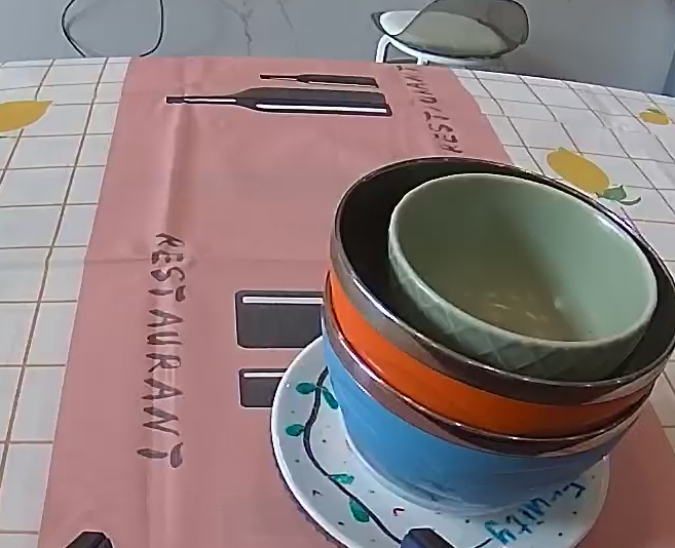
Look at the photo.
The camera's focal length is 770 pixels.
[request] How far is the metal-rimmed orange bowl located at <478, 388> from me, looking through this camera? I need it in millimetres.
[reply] 218 mm
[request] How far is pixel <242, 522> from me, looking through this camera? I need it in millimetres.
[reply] 283 mm
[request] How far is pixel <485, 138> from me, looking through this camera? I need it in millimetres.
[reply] 582 mm
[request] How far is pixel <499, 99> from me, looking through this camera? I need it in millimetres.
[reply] 649 mm
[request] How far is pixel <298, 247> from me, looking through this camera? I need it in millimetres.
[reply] 435 mm
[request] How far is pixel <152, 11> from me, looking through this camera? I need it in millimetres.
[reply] 1512 mm
